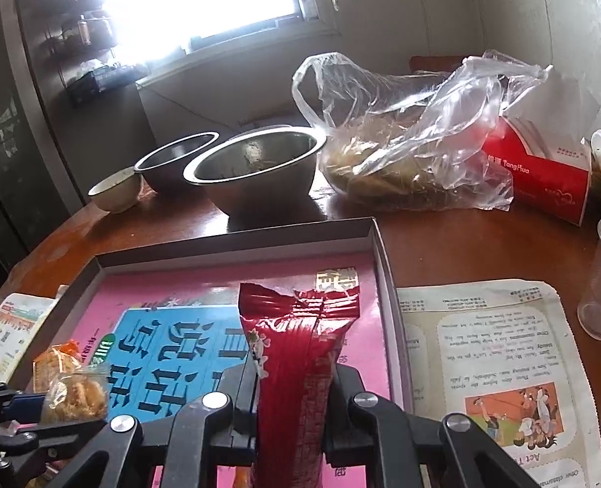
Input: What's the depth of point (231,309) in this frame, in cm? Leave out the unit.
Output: 22.5
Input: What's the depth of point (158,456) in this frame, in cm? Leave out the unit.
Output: 6.1
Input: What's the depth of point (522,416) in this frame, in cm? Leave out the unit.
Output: 11.8
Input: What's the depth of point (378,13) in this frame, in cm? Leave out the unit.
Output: 91.2
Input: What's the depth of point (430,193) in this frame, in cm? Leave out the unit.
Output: 29.0
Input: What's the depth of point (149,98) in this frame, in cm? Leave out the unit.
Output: 115.5
